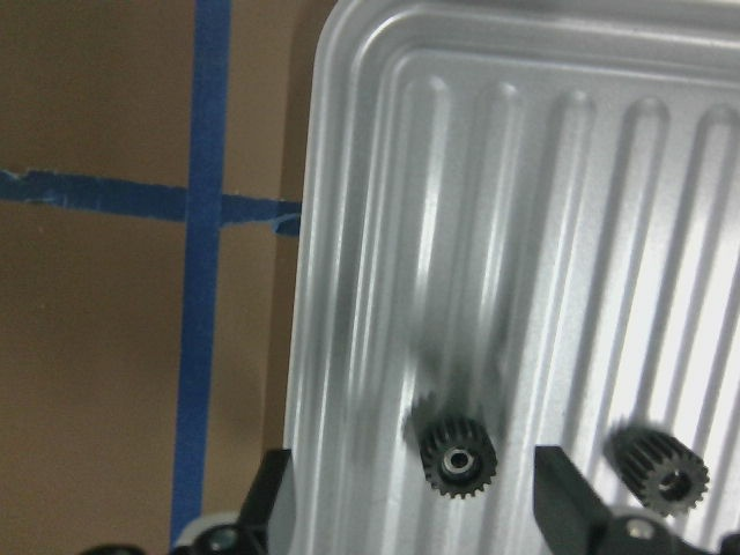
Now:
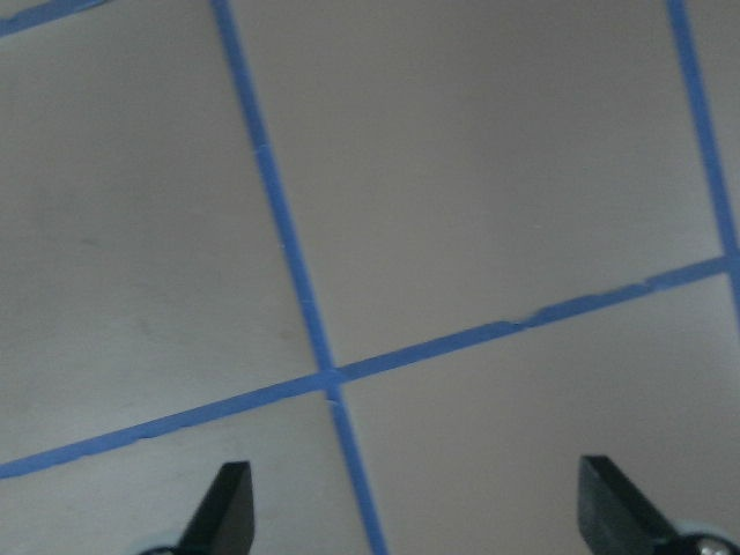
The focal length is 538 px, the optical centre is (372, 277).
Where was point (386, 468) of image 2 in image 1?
out of view
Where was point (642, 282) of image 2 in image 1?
[26, 178]
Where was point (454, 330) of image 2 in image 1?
out of view
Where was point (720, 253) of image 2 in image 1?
[187, 186]
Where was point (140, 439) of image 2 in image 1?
out of view
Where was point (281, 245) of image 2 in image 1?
out of view
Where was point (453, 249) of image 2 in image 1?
out of view
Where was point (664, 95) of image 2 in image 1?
out of view
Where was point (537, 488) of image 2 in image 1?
out of view
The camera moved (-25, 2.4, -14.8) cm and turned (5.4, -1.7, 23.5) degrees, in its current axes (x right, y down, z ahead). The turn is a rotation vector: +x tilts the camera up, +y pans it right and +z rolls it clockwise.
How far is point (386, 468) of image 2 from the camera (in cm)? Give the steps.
Same point in image 1: out of view, so can't triangulate
Estimated depth ≈ 31.8 cm
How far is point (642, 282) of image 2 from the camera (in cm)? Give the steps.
Same point in image 1: (26, 178)
Lens distortion: small
Corrected for the turn = (26, 178) rotated by (-5.4, 1.7, -23.5) degrees = (48, 369)
Disparity in x = 48 − 642 = -594 px
Pixels from centre = 48 − 372 = -324 px
Depth = (focal length × move right − pixels from centre × move ahead) / disparity = (538 × (-25) − (-324) × (-14.8)) / (-594) = (-13450 − 4795.2) / (-594) = -18245.2 / (-594) = 30.7 cm
